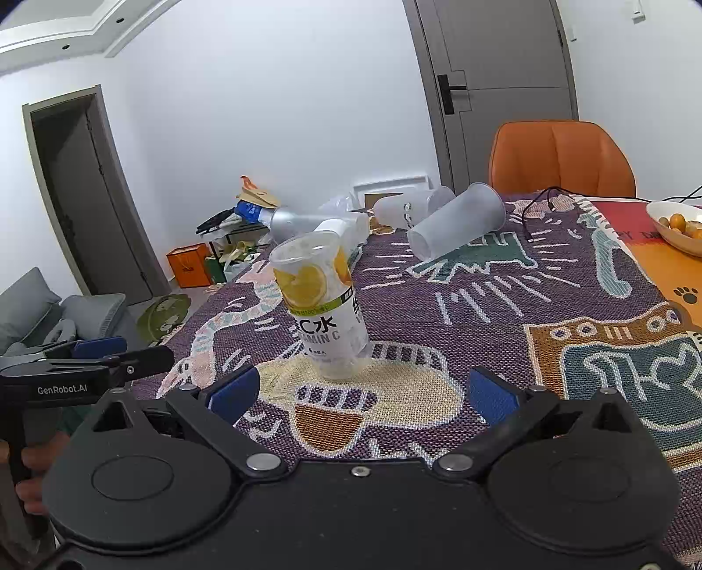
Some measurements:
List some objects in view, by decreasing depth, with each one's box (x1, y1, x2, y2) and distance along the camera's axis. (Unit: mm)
- orange box: [167, 243, 211, 288]; 2351 mm
- green rug: [137, 294, 191, 343]; 2203 mm
- gray door: [405, 0, 576, 192]; 1335 mm
- gray cushion: [61, 293, 126, 340]; 1242 mm
- orange leather chair: [489, 121, 636, 197]; 744 mm
- frosted plastic cup: [269, 207, 370, 245]; 595 mm
- frosted plastic cup: [373, 186, 455, 229]; 533 mm
- frosted plastic cup: [407, 183, 506, 261]; 454 mm
- patterned tablecloth: [134, 196, 702, 562]; 295 mm
- orange fruit: [334, 248, 352, 286]; 261 mm
- orange fruit: [274, 265, 327, 308]; 250 mm
- frosted plastic cup: [269, 231, 369, 380]; 247 mm

